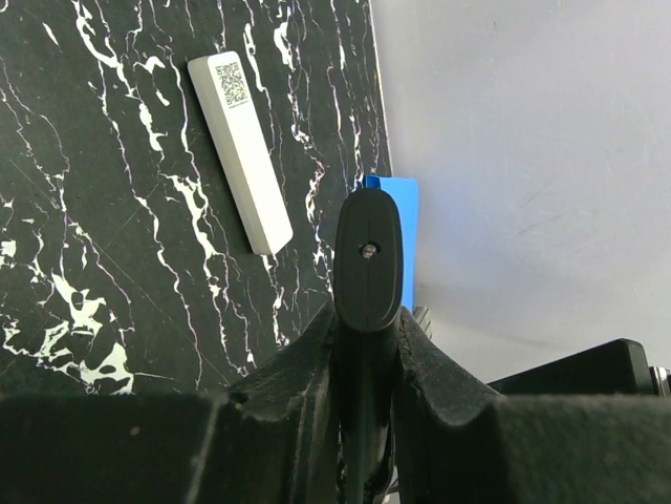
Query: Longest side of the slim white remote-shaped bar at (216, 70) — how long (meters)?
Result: It's 0.147 meters long.
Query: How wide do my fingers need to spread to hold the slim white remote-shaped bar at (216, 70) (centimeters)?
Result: Maybe 3.6 centimeters.
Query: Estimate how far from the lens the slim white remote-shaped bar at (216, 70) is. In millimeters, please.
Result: Estimated at 300 millimeters.
